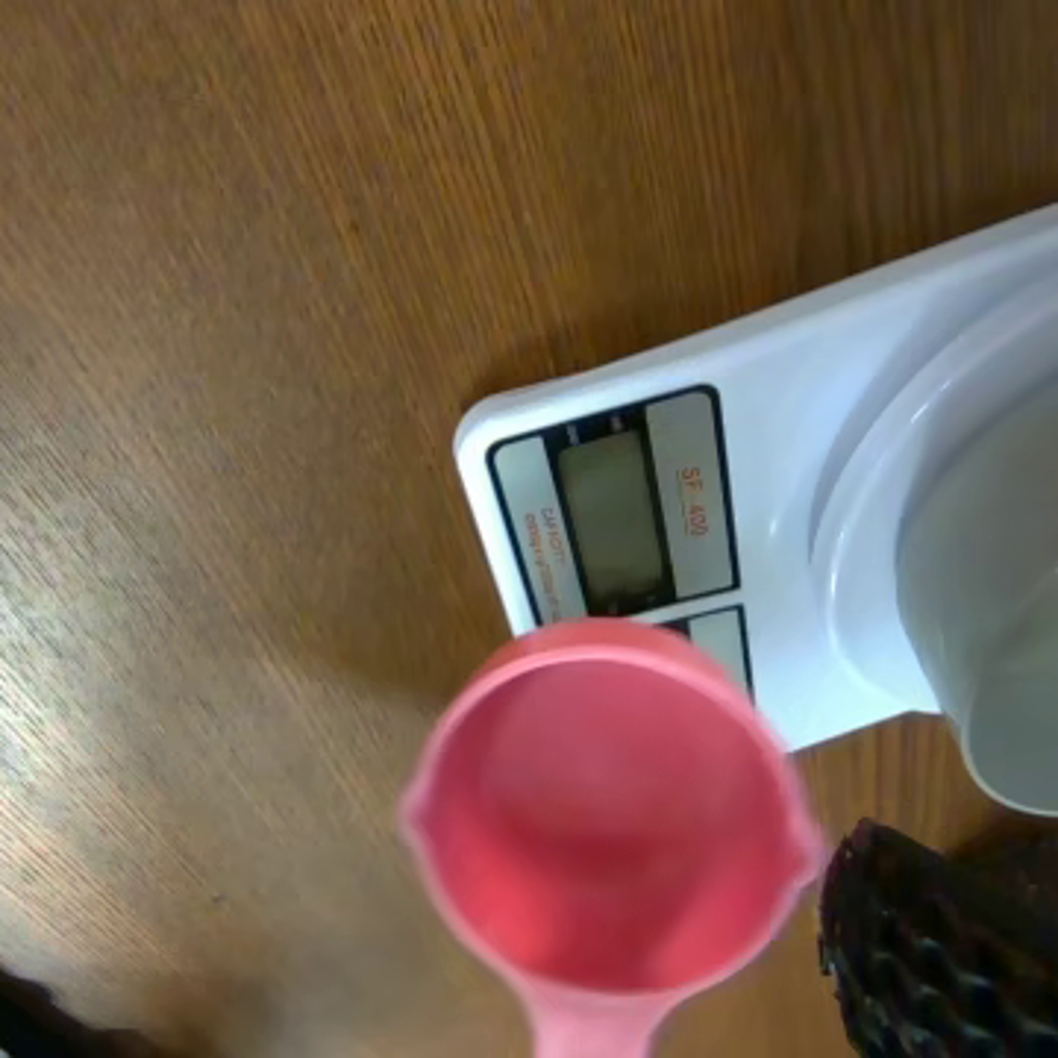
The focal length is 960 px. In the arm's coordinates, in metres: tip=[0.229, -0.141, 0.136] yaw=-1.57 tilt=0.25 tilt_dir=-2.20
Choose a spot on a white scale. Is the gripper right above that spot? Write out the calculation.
White scale: pixel (692, 480)
Going straight down, the gripper lands at: (259, 312)
Error right in the image ≈ 0.101 m
Error up in the image ≈ -0.041 m
Image right, in the arm's axes = (cos(yaw), sin(yaw)) = (cos(-1.57), sin(-1.57)) = (0.001, -1.000)
Image up, in the arm's axes = (-sin(yaw), cos(yaw)) = (1.000, 0.001)
Move = error right * image right + error up * image up = 0.101 * (0.001, -1.000) + (-0.041) * (1.000, 0.001) = (-0.041, -0.101) m
New position = tip + move = (0.229, -0.141) + (-0.041, -0.101) = (0.188, -0.242) m
Length of the move = sqrt((-0.041)^2 + (-0.101)^2) = 0.109 m
Lined up (within 0.02 m)? 0.109 >= 0.02, so no
